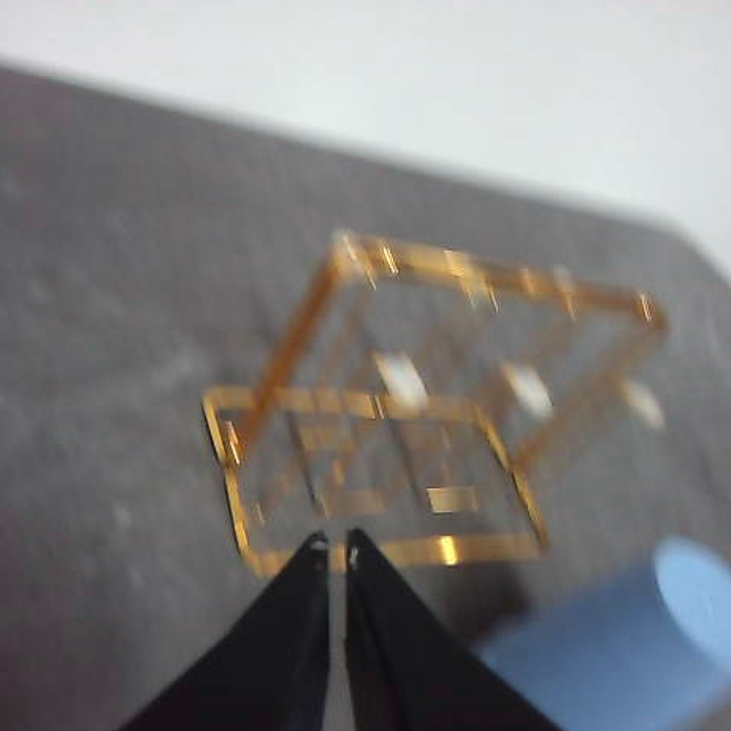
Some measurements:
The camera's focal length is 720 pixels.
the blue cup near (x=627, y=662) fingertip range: 22.8 centimeters
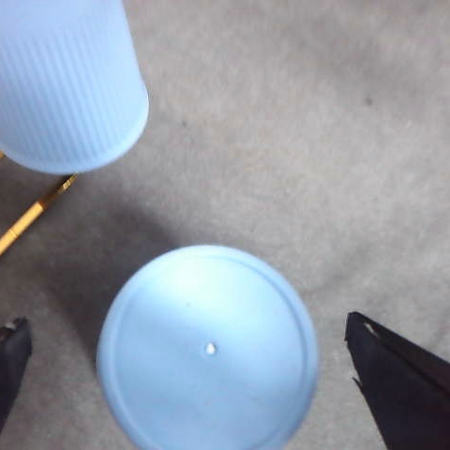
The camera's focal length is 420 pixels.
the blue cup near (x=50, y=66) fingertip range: 11.0 centimeters
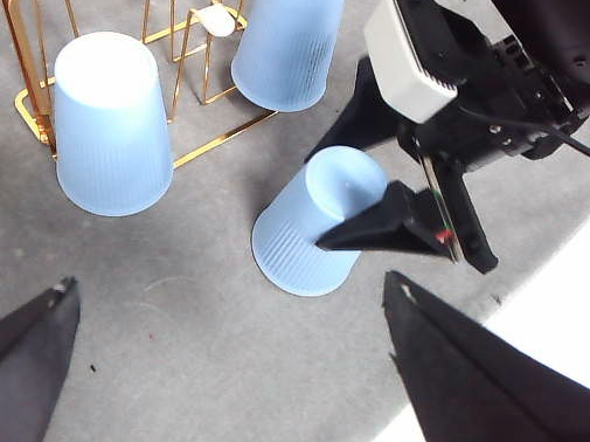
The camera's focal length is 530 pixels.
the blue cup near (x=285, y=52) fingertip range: 30.0 centimeters
